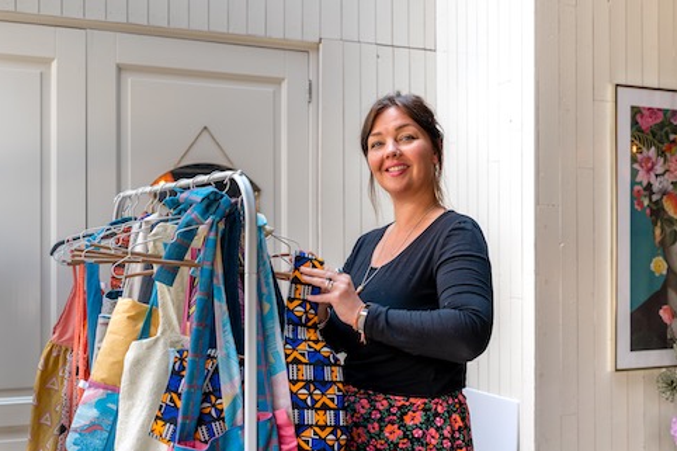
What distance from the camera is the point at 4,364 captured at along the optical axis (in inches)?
88.0

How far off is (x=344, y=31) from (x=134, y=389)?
1.68 m

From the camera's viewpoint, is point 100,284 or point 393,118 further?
point 100,284

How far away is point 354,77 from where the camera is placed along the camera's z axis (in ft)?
8.67

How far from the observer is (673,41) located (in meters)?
2.52

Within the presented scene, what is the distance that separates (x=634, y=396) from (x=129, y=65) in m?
1.99

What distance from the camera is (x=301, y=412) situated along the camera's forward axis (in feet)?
4.13

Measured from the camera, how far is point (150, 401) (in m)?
1.32

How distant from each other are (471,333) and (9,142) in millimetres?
1637

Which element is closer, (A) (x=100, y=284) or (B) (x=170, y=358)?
(B) (x=170, y=358)

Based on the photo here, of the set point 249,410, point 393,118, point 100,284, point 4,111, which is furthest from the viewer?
point 4,111

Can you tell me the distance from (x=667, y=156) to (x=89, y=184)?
1.90m

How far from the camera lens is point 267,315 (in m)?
1.29

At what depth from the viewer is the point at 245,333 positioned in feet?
4.05

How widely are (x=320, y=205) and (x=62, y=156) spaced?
85cm

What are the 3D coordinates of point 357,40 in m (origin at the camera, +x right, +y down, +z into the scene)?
(0.07, -0.67, 2.65)

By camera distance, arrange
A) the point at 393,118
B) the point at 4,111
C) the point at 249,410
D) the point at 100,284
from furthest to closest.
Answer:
the point at 4,111 → the point at 100,284 → the point at 393,118 → the point at 249,410

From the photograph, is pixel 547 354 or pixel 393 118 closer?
pixel 393 118

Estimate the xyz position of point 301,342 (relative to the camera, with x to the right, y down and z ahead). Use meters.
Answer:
(-0.07, 0.21, 1.30)

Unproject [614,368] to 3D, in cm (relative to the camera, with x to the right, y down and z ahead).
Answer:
(91, 47, 239)

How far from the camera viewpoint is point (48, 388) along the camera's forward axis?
1968 millimetres

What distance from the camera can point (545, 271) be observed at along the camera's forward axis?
2.31m

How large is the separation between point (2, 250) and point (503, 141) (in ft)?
5.31
